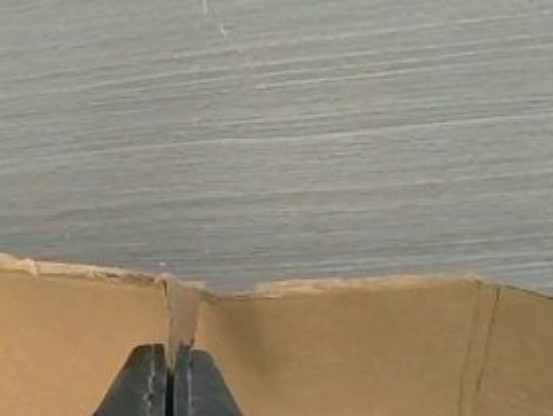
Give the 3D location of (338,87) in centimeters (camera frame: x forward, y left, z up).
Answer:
(41.2, -3.0, 6.0)

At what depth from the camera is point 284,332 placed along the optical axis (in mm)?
185

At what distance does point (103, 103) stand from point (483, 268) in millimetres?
212

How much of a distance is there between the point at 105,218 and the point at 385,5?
18.4 centimetres

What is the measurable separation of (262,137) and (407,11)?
10.2 cm

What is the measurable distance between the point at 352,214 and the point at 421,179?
0.118ft

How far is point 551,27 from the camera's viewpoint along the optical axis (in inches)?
16.32

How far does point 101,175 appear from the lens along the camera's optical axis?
1.329 ft

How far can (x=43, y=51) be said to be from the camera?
0.446 metres

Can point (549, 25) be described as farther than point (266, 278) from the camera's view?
Yes

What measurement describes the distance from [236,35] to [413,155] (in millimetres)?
119

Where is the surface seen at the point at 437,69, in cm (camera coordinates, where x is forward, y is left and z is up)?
(41.1, -7.8, 6.8)

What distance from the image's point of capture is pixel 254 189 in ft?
1.285

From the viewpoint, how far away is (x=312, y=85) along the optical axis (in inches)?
16.33

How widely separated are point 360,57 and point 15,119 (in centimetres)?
18.9

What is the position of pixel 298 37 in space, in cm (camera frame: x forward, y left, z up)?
(42.9, -1.0, 8.9)

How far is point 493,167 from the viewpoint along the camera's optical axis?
1.259ft

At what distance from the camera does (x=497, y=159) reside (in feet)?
1.266

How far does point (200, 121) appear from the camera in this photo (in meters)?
0.413
